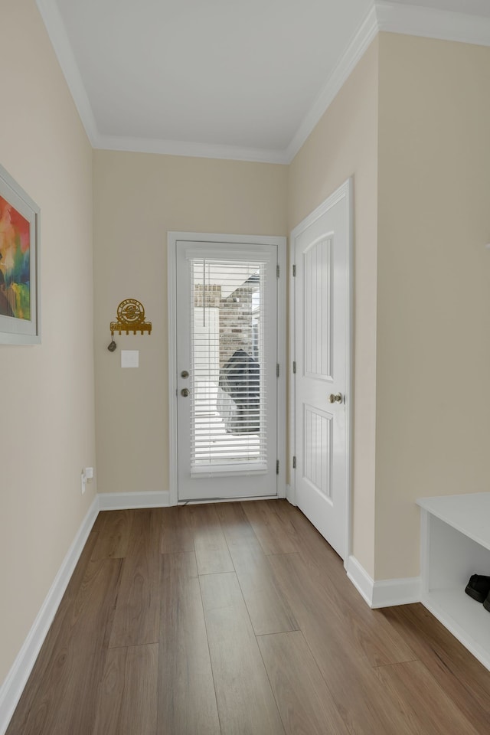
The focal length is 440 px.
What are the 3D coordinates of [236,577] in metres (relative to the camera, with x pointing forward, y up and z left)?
(2.36, -1.12, 0.05)

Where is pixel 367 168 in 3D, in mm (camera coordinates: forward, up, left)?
(2117, 951, -586)

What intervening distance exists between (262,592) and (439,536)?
893mm

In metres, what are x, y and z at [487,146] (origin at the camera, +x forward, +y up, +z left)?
(2.11, 1.05, -1.15)

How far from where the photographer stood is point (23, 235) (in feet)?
5.44

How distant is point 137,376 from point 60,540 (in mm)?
1364

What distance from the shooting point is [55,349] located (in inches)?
86.7

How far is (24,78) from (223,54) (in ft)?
3.57

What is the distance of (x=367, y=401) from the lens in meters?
2.13

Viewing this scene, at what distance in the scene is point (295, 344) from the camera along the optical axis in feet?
11.0

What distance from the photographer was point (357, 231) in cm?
224

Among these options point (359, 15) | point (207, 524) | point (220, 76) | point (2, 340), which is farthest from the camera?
point (207, 524)

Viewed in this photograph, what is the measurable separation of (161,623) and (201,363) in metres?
1.84

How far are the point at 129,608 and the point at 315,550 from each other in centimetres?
112

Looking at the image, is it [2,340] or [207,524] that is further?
[207,524]

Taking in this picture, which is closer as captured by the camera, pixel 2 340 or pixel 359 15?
pixel 2 340

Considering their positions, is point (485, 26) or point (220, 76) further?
point (220, 76)

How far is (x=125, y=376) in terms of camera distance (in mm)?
3307

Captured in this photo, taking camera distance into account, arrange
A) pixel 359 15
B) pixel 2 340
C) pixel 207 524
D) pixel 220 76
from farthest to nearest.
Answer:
pixel 207 524 → pixel 220 76 → pixel 359 15 → pixel 2 340

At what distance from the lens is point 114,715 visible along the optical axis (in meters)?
1.48

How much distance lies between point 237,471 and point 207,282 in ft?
4.81

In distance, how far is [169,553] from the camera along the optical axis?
8.61ft

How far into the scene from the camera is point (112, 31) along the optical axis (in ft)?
7.06
